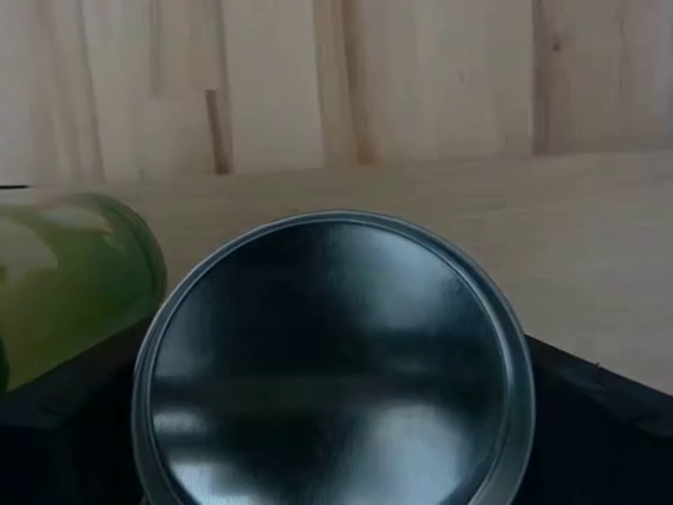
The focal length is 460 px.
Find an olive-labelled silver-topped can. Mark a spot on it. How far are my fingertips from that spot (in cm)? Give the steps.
Where the fingertips would meet: at (327, 336), depth ≈ 11.0 cm
Olive-labelled silver-topped can: at (335, 385), depth ≈ 8.0 cm
Forward = object depth - fingertip depth = 8.0 - 11.0 = -3.0 cm
Right of the fingertips ≈ -0.1 cm
Down from the fingertips ≈ 0.3 cm
Straight-line distance = √(forward² + right² + down²) = √((-3.0)² + (-0.1)² + 0.3²) = 3.0 cm
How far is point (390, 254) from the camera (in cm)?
8.3
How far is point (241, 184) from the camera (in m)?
0.178
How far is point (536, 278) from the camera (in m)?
0.165
